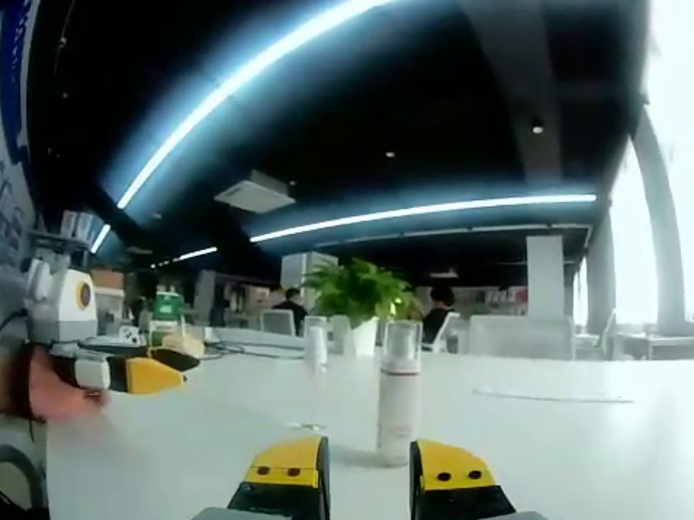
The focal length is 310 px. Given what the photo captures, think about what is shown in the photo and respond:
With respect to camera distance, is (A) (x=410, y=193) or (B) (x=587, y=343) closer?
(B) (x=587, y=343)

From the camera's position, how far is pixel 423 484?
66mm

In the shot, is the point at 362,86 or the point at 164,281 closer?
the point at 362,86

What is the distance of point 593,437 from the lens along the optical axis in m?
0.206

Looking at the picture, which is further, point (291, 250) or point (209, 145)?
point (291, 250)

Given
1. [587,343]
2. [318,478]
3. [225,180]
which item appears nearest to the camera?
[318,478]

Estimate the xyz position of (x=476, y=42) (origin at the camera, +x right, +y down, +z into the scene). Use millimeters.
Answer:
(903, -1687, 1749)

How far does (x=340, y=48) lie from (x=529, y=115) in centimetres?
171.3

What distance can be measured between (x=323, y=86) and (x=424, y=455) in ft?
9.370

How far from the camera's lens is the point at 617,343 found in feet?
5.279

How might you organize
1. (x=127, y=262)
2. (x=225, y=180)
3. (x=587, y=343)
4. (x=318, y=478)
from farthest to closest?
1. (x=127, y=262)
2. (x=225, y=180)
3. (x=587, y=343)
4. (x=318, y=478)

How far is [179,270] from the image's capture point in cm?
545.9

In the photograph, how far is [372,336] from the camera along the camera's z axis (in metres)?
1.009

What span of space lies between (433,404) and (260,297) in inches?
208.55

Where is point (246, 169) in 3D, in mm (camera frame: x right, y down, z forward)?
(-1304, -1180, 3699)

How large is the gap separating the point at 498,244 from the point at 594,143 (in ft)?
9.655

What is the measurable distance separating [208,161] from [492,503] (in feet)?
13.529

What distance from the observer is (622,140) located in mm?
2122

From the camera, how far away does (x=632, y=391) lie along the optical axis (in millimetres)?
335

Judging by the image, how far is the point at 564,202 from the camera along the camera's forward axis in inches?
141.09

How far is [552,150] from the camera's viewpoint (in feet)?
8.359

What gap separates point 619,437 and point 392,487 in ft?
0.843

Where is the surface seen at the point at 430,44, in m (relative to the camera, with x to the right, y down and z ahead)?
(0.568, -1.671, 1.864)
